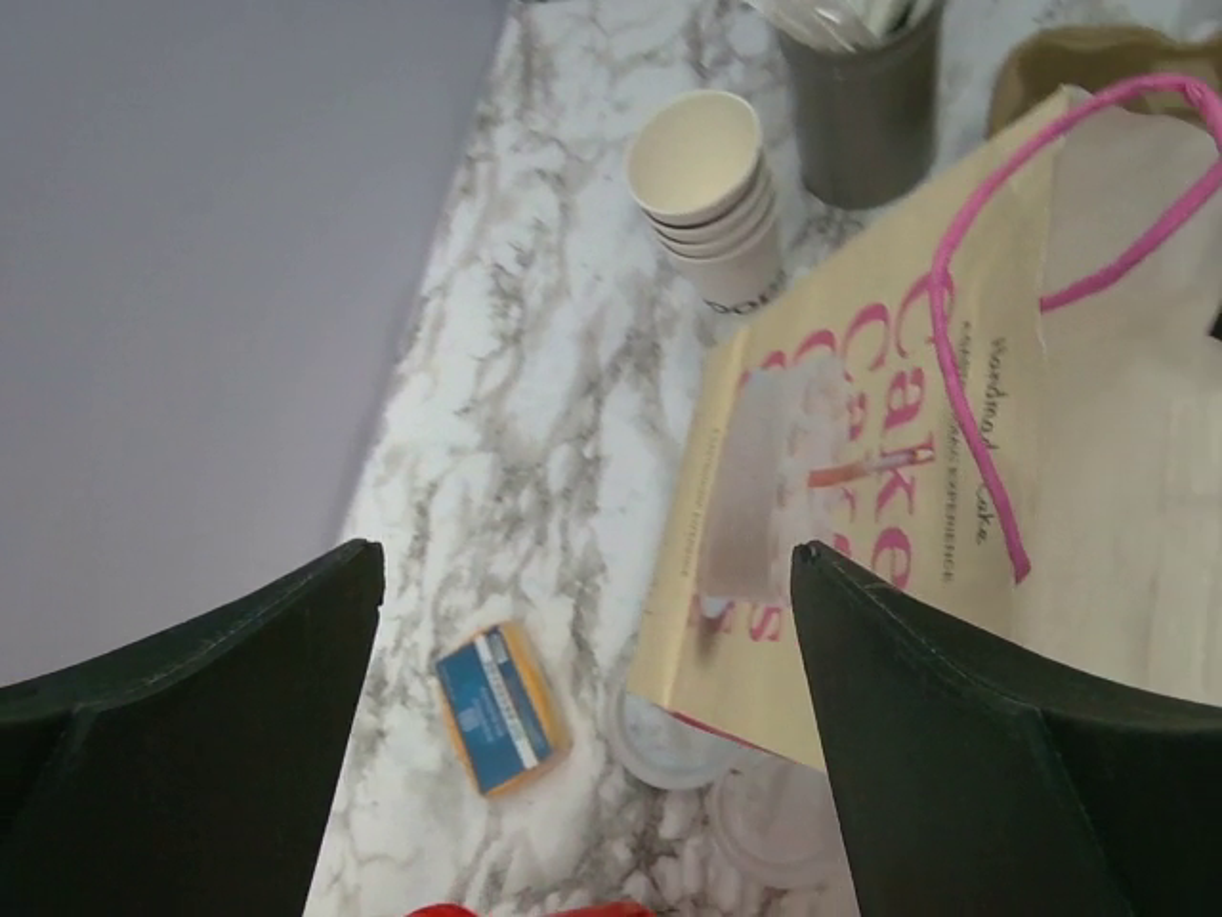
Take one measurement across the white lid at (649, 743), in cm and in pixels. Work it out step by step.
Actual size ≈ 7.8 cm
Edge pixels: (608, 722), (717, 777)
Size in pixels = √((717 - 608)² + (777 - 722)²) = 122 px
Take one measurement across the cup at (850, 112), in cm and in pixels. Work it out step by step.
Actual size ≈ 9.6 cm
Edge pixels: (794, 122), (934, 98)
Size in pixels = √((934 - 794)² + (122 - 98)²) = 142 px
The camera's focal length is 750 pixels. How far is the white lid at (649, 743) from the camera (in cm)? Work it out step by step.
Distance from the camera = focal length · actual size / size in pixels = 750 · 7.8 / 122 = 48.0 cm
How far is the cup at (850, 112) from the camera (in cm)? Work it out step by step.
Distance from the camera = focal length · actual size / size in pixels = 750 · 9.6 / 142 = 50.7 cm
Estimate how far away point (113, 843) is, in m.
0.071
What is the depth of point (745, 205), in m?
0.454
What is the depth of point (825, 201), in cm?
59.4
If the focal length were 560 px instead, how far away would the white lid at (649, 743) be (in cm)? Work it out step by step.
Distance from the camera = focal length · actual size / size in pixels = 560 · 7.8 / 122 = 35.8 cm
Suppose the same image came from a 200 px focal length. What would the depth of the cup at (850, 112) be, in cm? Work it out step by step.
Distance from the camera = focal length · actual size / size in pixels = 200 · 9.6 / 142 = 13.5 cm
